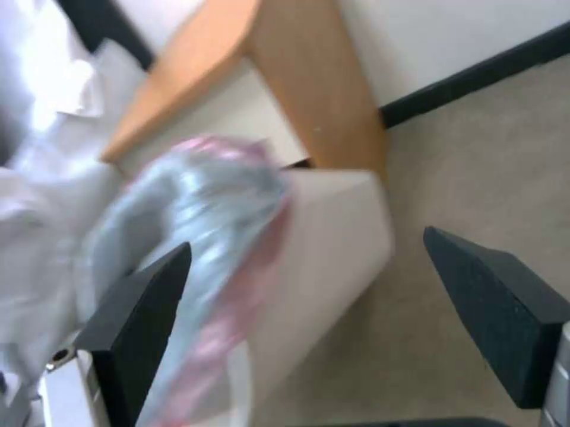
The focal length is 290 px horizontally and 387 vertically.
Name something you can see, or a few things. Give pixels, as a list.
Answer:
- garbage bag (202, 207)

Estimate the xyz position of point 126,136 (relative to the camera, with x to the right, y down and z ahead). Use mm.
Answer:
(-267, -96, 480)

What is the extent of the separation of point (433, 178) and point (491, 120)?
0.144 meters

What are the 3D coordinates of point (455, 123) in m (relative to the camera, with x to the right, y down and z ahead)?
(0.381, -0.151, 0.643)

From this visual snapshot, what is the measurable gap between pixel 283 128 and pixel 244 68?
8.4 cm

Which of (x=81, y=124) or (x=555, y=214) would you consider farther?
(x=81, y=124)

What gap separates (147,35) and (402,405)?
862 millimetres

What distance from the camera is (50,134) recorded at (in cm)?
56.2

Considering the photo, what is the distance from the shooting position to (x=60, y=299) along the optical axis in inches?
18.75

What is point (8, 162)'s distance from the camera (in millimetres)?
607

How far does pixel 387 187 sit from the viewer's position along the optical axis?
2.226 feet

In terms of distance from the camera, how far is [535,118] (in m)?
0.545

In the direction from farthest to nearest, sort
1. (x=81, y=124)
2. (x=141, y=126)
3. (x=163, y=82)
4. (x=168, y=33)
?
(x=168, y=33)
(x=81, y=124)
(x=163, y=82)
(x=141, y=126)

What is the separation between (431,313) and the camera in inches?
19.85

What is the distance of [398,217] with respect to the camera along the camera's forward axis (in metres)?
0.623

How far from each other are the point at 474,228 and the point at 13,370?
777 mm

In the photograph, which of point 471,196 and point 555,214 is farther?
point 471,196

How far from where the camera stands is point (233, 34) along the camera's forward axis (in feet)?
1.184
